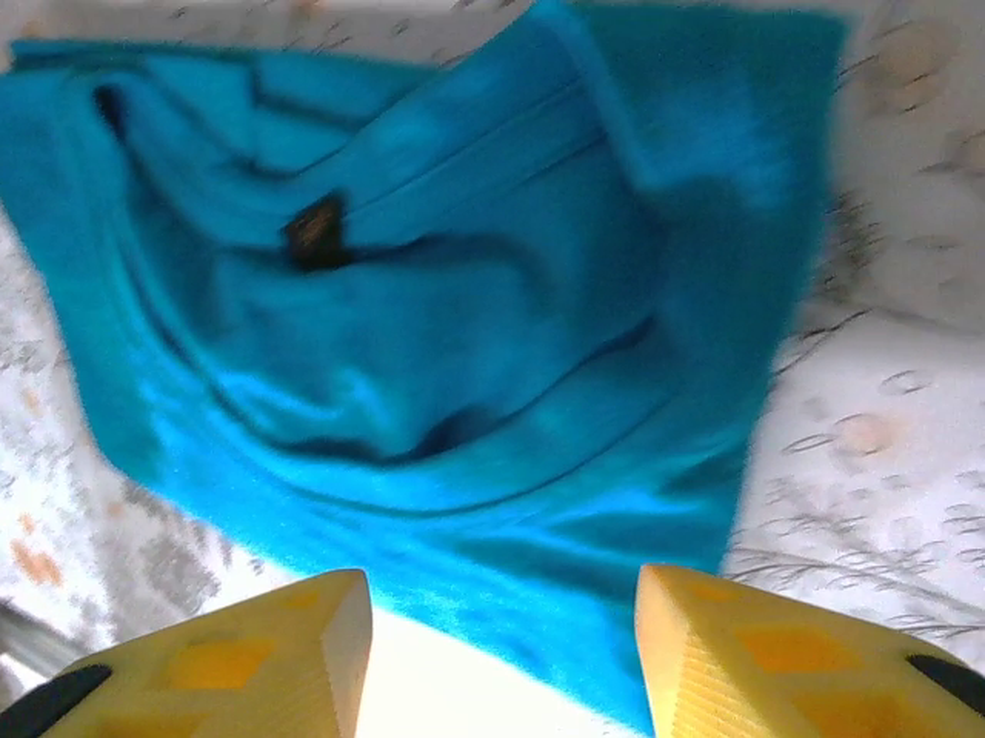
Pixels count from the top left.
What planar move lines the claw up with the small dark label, no forward motion? Tell me briefly. Answer: Correction is 42 millimeters left and 42 millimeters up.
I need the offset from my fingertips to the shirt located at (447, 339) along my own left/right, up/down and forward/back axes. Answer in a sentence. Answer: 11 millimeters left, 25 millimeters up and 46 millimeters forward to get there.
